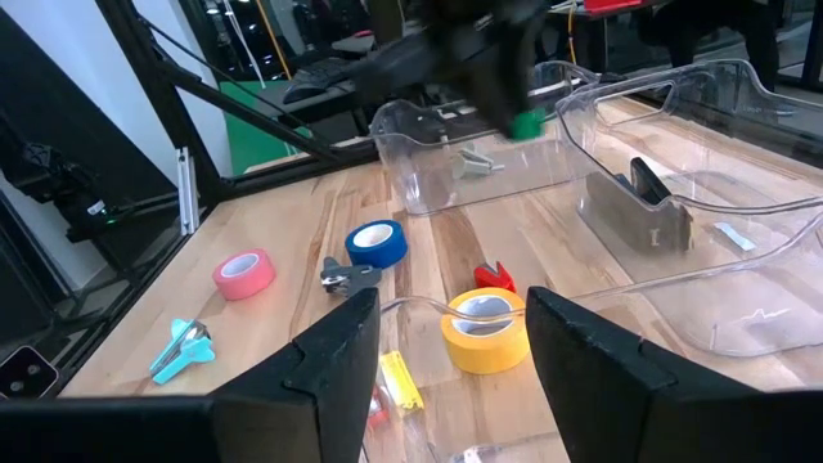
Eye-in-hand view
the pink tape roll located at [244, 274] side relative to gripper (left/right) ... Left.
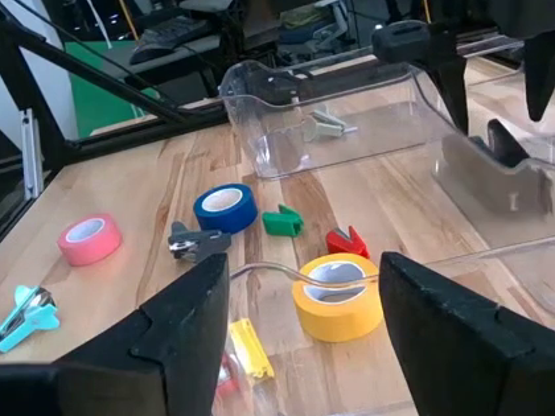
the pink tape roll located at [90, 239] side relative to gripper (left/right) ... Left.
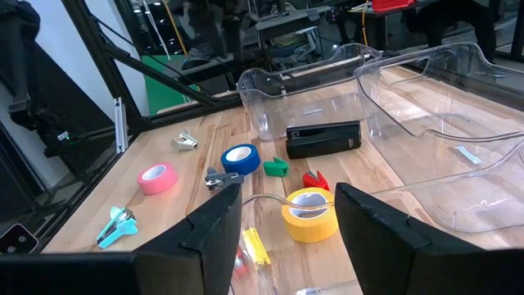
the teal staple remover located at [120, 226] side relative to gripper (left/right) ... Left.
